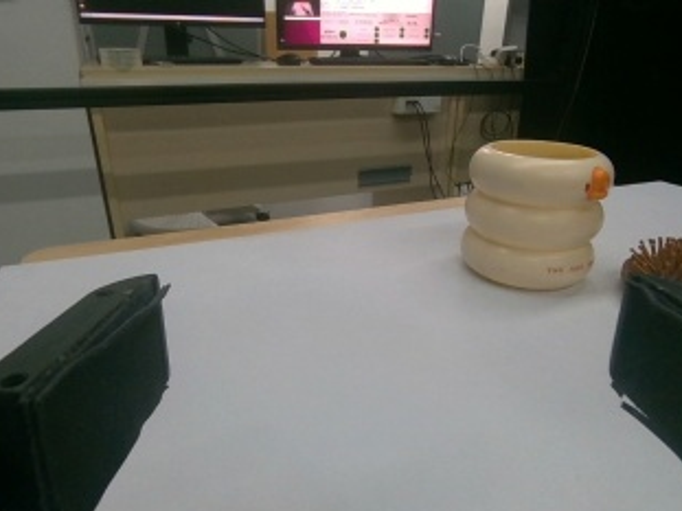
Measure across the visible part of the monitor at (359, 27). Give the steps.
True size ≈ 61.0 cm
Endpoints: (277, 27), (433, 27)
Size in the image = 433 − 277 = 156 px
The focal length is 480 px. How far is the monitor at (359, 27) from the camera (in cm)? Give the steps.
Depth = focal length × true size / size in the image = 480 × 61.0 / 156 = 187.7 cm
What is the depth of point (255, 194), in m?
1.557
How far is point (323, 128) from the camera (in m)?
1.539
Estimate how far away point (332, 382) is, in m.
0.259
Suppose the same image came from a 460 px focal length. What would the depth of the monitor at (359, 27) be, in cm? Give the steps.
Depth = focal length × true size / size in the image = 460 × 61.0 / 156 = 179.9 cm
